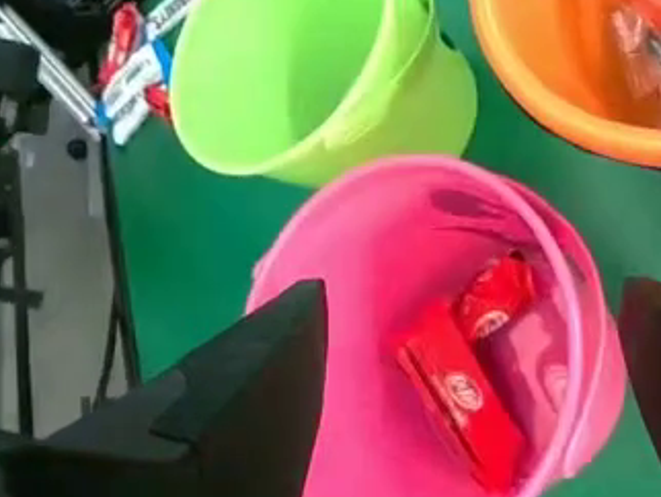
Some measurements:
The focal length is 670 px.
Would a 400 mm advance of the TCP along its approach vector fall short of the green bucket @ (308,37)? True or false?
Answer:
false
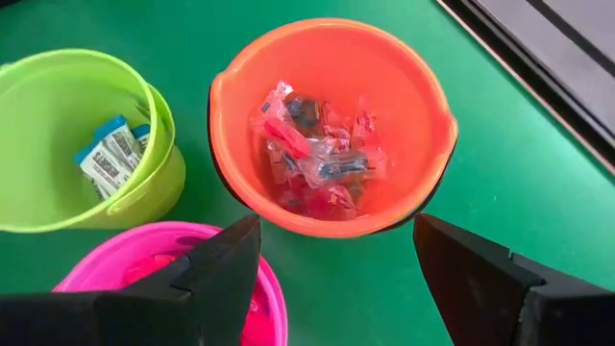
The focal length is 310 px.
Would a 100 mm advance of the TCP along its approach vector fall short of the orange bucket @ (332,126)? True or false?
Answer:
true
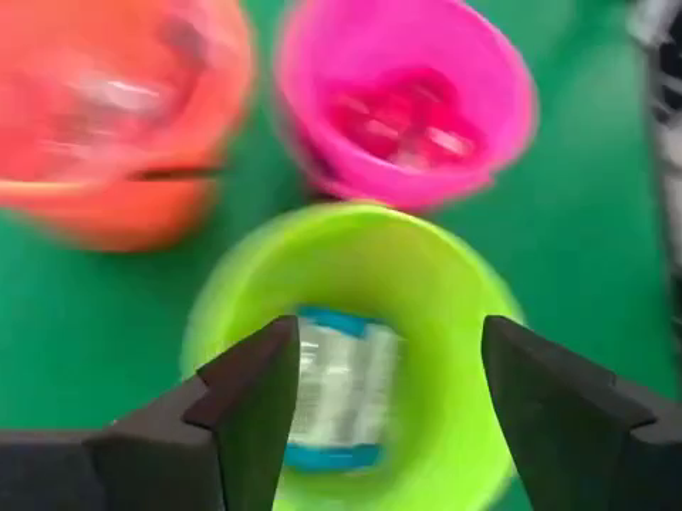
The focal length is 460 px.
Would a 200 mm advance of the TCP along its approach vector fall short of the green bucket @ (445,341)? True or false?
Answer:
false
